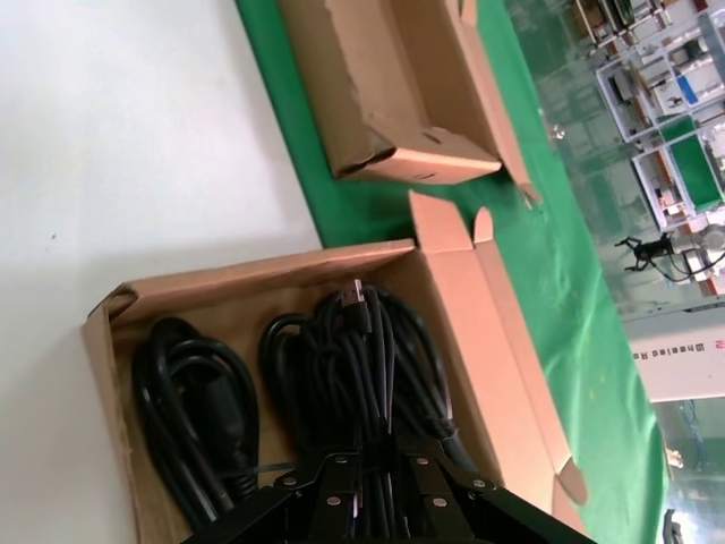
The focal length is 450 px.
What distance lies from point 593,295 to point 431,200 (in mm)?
417

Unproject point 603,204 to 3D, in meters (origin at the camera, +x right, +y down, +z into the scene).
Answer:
(2.025, -0.588, 3.741)

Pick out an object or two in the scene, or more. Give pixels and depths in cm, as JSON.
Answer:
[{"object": "box", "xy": [261, 278], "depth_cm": 20.1}]

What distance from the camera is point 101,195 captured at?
206mm

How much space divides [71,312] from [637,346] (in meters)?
1.646

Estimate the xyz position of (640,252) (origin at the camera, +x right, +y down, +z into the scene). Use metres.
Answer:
(1.162, -0.091, 1.853)

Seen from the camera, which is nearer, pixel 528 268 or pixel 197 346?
pixel 197 346

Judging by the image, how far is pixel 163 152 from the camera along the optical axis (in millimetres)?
234

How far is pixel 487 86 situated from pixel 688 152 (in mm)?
5088

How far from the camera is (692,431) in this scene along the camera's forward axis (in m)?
3.184

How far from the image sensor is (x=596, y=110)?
4635mm

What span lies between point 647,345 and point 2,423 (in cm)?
166.2

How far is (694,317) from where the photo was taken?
54.35 inches

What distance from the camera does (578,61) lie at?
4.674 m

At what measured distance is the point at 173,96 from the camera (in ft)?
0.812

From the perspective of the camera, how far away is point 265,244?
26.6 cm

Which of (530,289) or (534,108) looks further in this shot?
(534,108)
